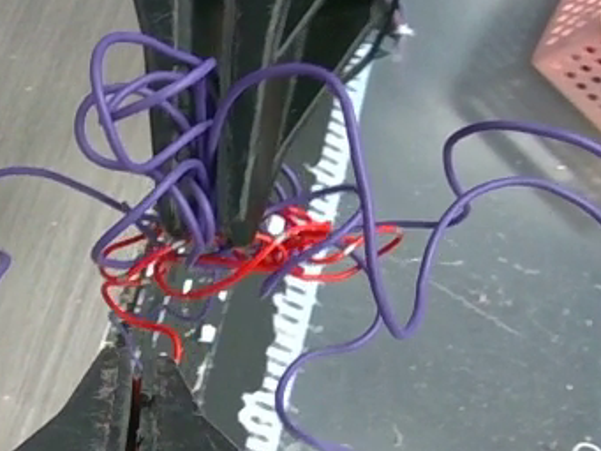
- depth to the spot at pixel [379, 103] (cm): 64.8
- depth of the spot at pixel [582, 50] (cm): 71.2
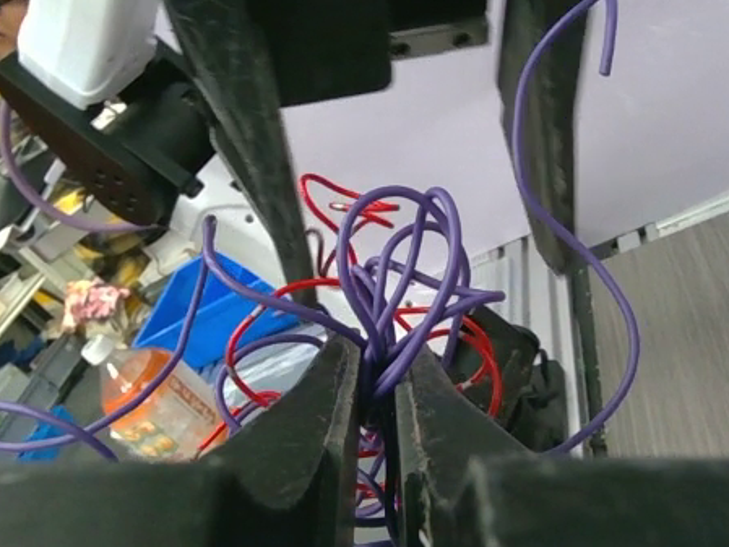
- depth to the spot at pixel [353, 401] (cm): 10.7
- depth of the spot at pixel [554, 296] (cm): 68.2
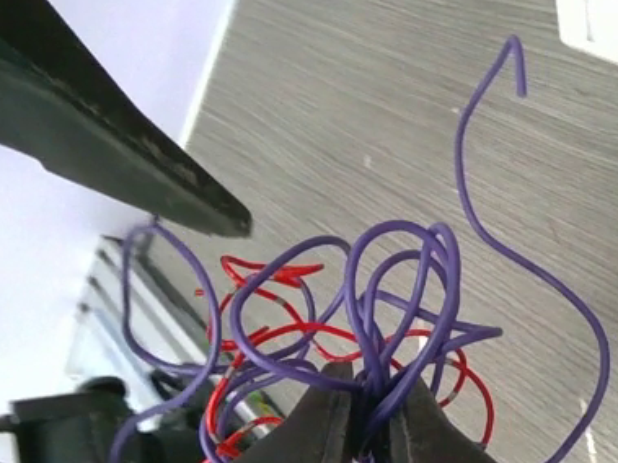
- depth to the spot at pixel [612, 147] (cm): 30.7
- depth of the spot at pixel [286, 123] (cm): 50.9
